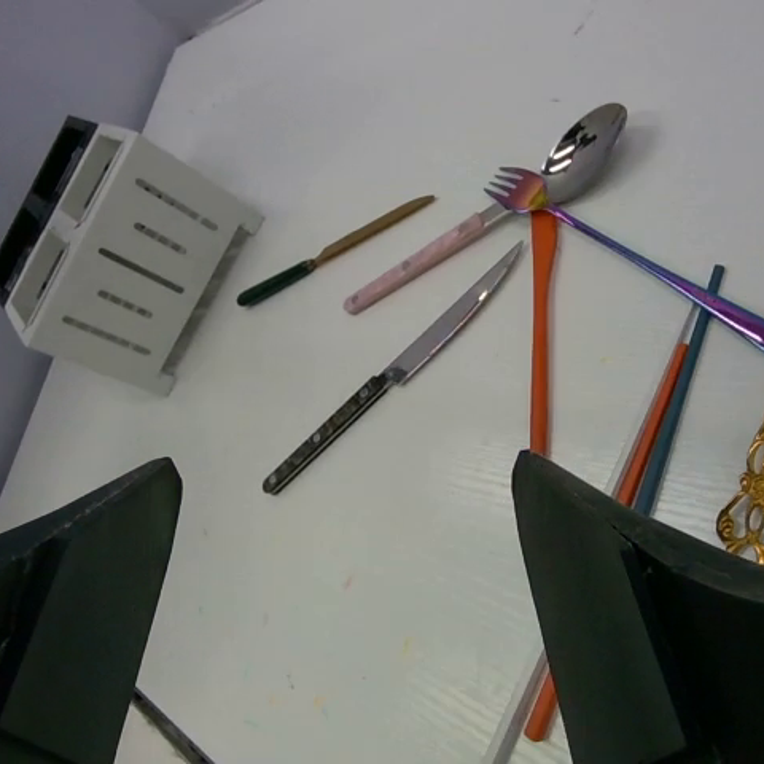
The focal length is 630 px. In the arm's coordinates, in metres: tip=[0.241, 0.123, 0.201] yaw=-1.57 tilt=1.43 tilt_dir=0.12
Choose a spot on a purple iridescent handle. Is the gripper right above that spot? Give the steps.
Purple iridescent handle: at (748, 325)
Going straight down, the gripper lands at: (626, 586)
Gap right in the image ≈ 0.077 m
Gap up in the image ≈ 0.096 m
Image right, in the arm's axes = (cos(yaw), sin(yaw)) = (cos(-1.57), sin(-1.57)) = (0.001, -1.000)
Image up, in the arm's axes = (-sin(yaw), cos(yaw)) = (1.000, 0.001)
Move = gap right · image right + gap up · image up = 0.077 · (0.001, -1.000) + 0.096 · (1.000, 0.001) = (0.096, -0.077) m
Goal = tip + move = (0.241, 0.123) + (0.096, -0.077) = (0.337, 0.046) m
Length of the move = √(0.096² + (-0.077)²) = 0.123 m
Lined up (within 0.02 m)? 0.123 ≥ 0.02, so no
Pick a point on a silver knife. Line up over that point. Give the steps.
Silver knife: at (462, 311)
Going straight down, the gripper lands at: (626, 586)
Gap right in the image ≈ -0.058 m
Gap up in the image ≈ 0.165 m
Image right, in the arm's axes = (cos(yaw), sin(yaw)) = (cos(-1.57), sin(-1.57)) = (0.001, -1.000)
Image up, in the arm's axes = (-sin(yaw), cos(yaw)) = (1.000, 0.001)
Move = gap right · image right + gap up · image up = -0.058 · (0.001, -1.000) + 0.165 · (1.000, 0.001) = (0.165, 0.058) m
Goal = tip + move = (0.241, 0.123) + (0.165, 0.058) = (0.406, 0.181) m
Length of the move = √(0.165² + 0.058²) = 0.175 m
Lined up before the move (within 0.02 m)? 0.175 ≥ 0.02, so no
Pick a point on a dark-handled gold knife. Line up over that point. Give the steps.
Dark-handled gold knife: at (263, 290)
Going straight down, the gripper lands at: (626, 586)
Gap right in the image ≈ -0.233 m
Gap up in the image ≈ 0.265 m
Image right, in the arm's axes = (cos(yaw), sin(yaw)) = (cos(-1.57), sin(-1.57)) = (0.001, -1.000)
Image up, in the arm's axes = (-sin(yaw), cos(yaw)) = (1.000, 0.001)
Move = gap right · image right + gap up · image up = -0.233 · (0.001, -1.000) + 0.265 · (1.000, 0.001) = (0.265, 0.233) m
Goal = tip + move = (0.241, 0.123) + (0.265, 0.233) = (0.506, 0.356) m
Length of the move = √(0.265² + 0.233²) = 0.353 m
Lined up before the move (within 0.02 m)? 0.353 ≥ 0.02, so no
